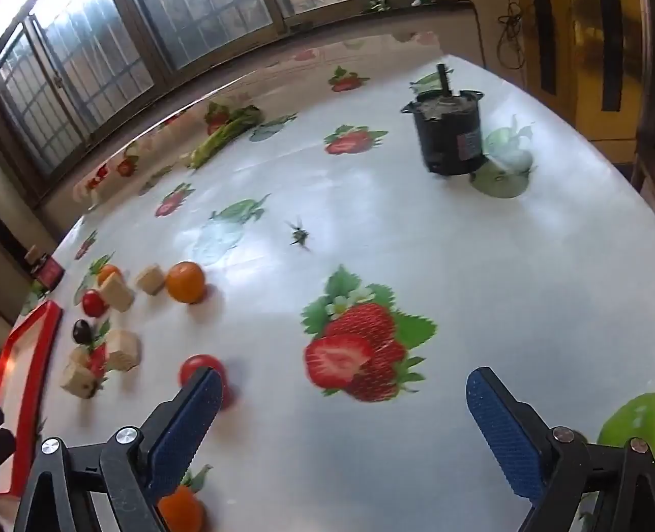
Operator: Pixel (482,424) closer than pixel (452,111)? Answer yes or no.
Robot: yes
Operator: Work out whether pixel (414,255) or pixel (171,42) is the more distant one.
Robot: pixel (171,42)
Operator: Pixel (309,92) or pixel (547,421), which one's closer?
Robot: pixel (547,421)
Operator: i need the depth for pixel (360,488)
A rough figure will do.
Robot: 12 centimeters
